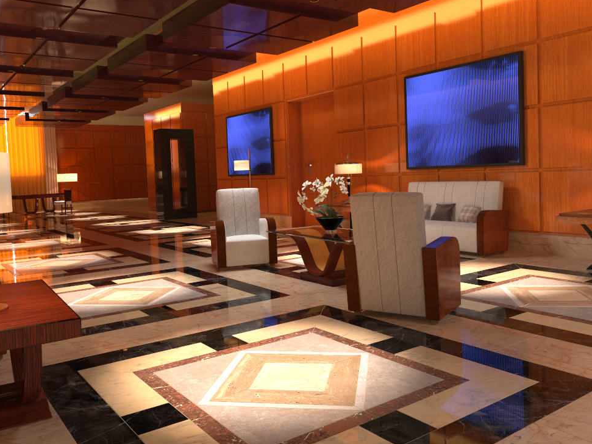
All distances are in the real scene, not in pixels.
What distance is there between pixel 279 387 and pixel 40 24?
21.6 ft

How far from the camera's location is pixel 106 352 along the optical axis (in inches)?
141

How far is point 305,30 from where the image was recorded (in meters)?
8.02

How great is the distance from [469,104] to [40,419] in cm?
657

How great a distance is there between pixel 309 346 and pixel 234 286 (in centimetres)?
215

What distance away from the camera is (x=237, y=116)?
1267 centimetres

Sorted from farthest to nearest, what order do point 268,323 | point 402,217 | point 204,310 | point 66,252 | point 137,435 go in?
point 66,252 > point 204,310 > point 268,323 > point 402,217 > point 137,435

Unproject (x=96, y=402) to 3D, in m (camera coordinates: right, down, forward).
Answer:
(-1.01, 0.92, 2.79)

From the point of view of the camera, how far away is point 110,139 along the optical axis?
25.2 meters

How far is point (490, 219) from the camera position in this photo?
670 centimetres

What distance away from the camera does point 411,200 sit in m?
3.78

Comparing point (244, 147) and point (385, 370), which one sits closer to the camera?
point (385, 370)

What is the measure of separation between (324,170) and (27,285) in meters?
8.11

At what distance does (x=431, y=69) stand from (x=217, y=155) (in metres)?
7.03

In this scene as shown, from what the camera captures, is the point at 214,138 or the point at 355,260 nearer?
the point at 355,260

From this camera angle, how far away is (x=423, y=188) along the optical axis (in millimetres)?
7968

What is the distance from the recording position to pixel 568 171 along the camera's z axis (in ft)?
21.3

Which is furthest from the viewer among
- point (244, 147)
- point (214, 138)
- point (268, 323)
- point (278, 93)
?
point (214, 138)

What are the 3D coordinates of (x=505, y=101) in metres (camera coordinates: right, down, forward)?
(2.74, -1.58, 7.00)

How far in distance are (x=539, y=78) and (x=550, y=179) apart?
1257mm

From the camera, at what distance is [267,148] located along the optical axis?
11711 millimetres

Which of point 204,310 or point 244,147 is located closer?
point 204,310

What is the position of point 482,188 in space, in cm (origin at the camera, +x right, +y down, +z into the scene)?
(247, -45, 714)
